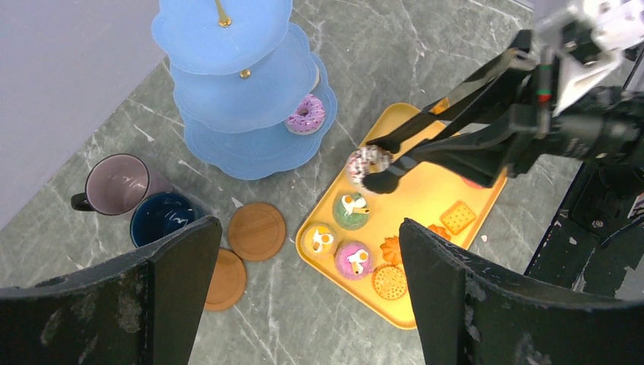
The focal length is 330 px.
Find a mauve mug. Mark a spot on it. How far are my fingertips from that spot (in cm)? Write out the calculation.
Where the fingertips would meet: at (307, 223), depth ~ 14.9 cm
Mauve mug: at (124, 182), depth ~ 49.3 cm
Forward = object depth - fingertip depth = 49.3 - 14.9 = 34.4 cm
Right of the fingertips ~ -29.3 cm
Down from the fingertips ~ -2.1 cm
Total distance = sqrt(forward**2 + right**2 + down**2) = sqrt(34.4**2 + (-29.3)**2 + (-2.1)**2) = 45.2 cm
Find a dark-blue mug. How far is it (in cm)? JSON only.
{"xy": [166, 212], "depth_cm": 48.1}
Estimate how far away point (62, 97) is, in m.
0.49
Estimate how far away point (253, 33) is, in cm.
36.4
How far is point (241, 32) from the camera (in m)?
0.37
